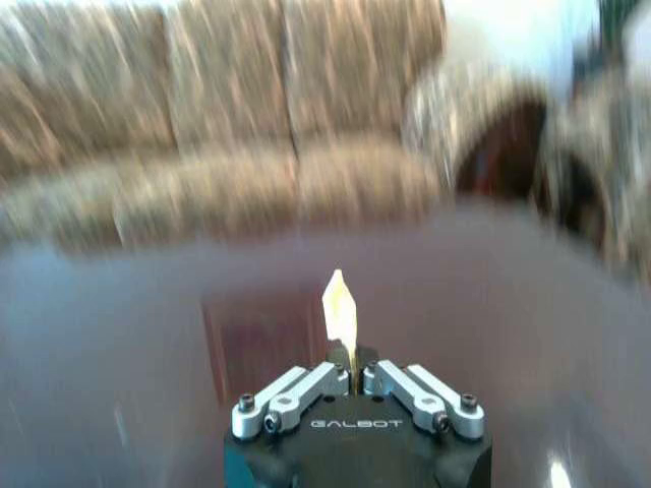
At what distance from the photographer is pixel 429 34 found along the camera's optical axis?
152.6 centimetres

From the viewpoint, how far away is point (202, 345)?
0.41m

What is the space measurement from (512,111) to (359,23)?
0.77 metres

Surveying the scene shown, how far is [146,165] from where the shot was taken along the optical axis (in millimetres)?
1370

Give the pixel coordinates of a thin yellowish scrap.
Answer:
[340,302]

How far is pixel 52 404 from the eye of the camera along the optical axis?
0.35 metres

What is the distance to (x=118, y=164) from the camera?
4.418 feet

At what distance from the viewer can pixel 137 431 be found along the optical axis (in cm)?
31.2

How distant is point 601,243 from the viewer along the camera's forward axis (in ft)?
2.98

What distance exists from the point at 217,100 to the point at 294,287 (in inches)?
48.56

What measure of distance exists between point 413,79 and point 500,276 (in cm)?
123.5

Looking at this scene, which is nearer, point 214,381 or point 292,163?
point 214,381

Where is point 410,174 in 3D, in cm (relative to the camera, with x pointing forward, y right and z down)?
(110.8, 27.2, -18.9)

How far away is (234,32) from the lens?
147.5 centimetres

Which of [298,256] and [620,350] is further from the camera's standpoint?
[298,256]

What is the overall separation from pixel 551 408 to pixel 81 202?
124.2cm

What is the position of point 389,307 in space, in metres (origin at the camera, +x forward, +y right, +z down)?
(0.442, 0.080, 0.058)

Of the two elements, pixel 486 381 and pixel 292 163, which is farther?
pixel 292 163
